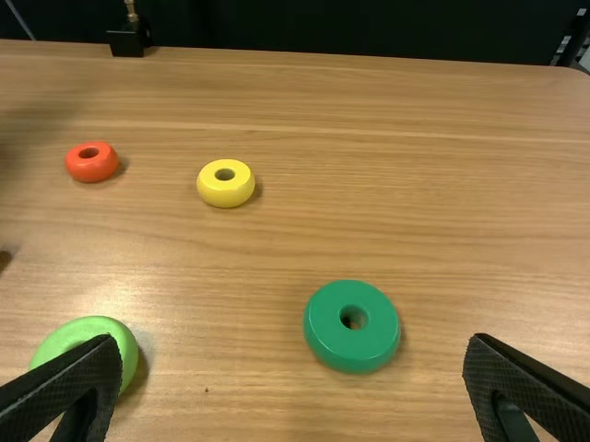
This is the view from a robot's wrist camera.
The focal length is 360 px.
distance from camera to the point at (557, 87) (inches):
19.5
the point at (361, 108) z distance from camera (inches):
17.0
the point at (246, 390) depth value (inches):
7.8
the point at (439, 191) / the point at (417, 93) distance (inches):
7.9
farthest of the point at (417, 93) and the point at (439, 191):
point at (417, 93)
distance camera to the point at (415, 56) (inches):
24.6
